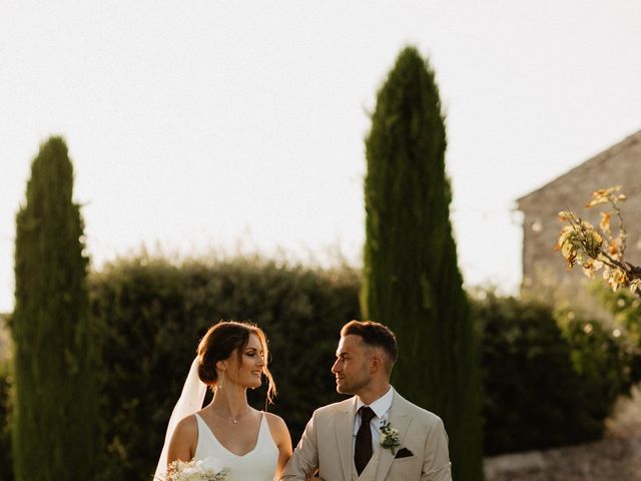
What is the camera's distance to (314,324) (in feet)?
41.5

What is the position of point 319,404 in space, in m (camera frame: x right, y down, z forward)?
(-0.01, 1.79, 12.41)

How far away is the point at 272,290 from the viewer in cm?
1237

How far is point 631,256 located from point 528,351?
533cm

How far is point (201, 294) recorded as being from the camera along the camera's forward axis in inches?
474

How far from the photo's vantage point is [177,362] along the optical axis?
11.9 meters

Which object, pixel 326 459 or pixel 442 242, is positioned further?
pixel 442 242

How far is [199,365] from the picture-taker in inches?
224

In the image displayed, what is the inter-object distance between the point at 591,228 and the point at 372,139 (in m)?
6.72

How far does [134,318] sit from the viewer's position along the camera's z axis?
12.0 m

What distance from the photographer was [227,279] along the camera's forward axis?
40.7ft

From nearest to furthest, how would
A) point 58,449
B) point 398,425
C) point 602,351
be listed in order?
point 398,425, point 58,449, point 602,351

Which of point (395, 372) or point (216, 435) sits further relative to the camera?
point (395, 372)

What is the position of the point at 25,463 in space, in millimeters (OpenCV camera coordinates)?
(-2839, 2145, 10914)

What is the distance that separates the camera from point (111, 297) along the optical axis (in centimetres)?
1208

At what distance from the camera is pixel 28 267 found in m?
11.1

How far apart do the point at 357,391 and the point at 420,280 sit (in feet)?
19.9

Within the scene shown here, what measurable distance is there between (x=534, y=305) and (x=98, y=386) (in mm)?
5946

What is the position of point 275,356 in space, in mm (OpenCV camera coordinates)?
(-482, 1252, 12273)

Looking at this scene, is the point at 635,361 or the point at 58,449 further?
the point at 635,361

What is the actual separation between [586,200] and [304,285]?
8.90m

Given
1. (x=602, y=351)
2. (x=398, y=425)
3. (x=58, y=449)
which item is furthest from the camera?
(x=602, y=351)

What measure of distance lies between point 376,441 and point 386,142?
22.0 feet
